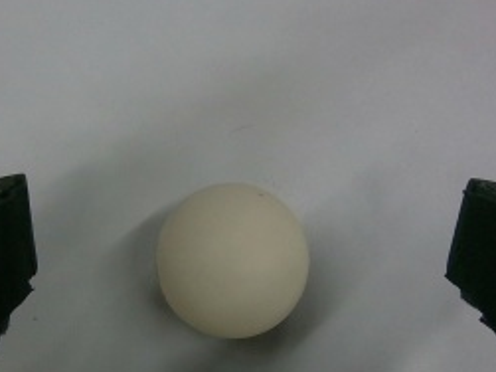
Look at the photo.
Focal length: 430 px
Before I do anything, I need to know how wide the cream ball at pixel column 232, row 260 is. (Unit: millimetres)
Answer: 39 millimetres.
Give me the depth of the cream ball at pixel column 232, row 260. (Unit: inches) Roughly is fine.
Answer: 4 inches.
